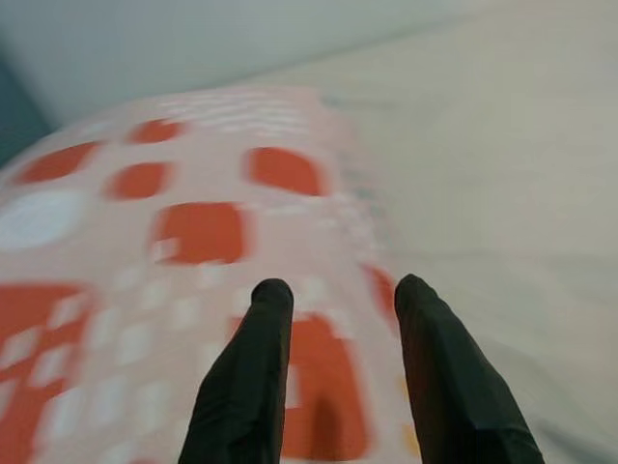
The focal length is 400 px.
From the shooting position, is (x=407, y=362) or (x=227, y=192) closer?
(x=407, y=362)

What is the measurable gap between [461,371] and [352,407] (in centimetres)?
9.3

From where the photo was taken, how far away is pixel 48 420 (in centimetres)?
14.5

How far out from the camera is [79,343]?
166mm

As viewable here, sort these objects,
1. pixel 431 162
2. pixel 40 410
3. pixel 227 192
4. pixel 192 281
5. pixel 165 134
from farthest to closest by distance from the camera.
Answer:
pixel 431 162 > pixel 165 134 > pixel 227 192 > pixel 192 281 > pixel 40 410

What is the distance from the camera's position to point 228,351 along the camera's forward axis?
0.07 m

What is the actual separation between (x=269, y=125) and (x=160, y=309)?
0.17 m

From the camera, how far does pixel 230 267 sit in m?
0.19

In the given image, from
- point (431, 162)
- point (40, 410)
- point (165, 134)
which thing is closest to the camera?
point (40, 410)

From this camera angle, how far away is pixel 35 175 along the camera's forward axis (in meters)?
0.25

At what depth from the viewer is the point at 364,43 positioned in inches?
31.60

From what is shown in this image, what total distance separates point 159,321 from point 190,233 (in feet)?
0.17

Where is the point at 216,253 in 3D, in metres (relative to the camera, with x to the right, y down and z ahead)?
(-0.047, 0.011, 0.197)

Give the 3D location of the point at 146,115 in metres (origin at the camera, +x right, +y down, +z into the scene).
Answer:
(-0.130, -0.090, 0.309)

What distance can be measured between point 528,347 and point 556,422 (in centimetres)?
4.5

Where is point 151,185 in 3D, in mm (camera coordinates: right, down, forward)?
(-97, -27, 237)

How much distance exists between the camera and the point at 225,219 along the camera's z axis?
21.3 centimetres

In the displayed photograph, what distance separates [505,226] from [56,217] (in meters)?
0.32

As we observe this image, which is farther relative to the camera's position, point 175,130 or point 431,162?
point 431,162

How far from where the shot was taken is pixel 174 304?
6.98 inches

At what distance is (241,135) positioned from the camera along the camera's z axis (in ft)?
0.92

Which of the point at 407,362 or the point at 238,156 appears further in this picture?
the point at 238,156

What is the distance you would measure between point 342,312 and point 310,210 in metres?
0.07
